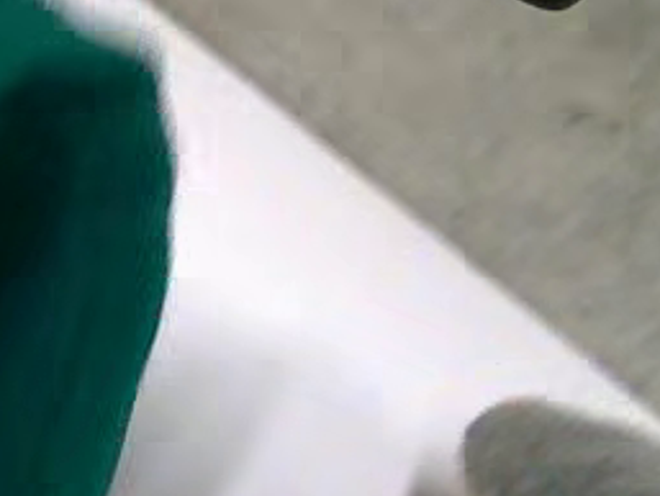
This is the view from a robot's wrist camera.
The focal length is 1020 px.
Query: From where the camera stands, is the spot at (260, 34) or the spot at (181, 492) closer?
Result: the spot at (181, 492)
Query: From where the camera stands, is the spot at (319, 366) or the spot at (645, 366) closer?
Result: the spot at (319, 366)
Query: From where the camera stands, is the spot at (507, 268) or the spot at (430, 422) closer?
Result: the spot at (430, 422)
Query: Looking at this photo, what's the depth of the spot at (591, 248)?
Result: 63.3 centimeters
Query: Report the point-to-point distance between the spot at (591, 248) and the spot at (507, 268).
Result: 4.9 centimeters
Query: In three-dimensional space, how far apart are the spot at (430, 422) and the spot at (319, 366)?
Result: 5.9 centimeters
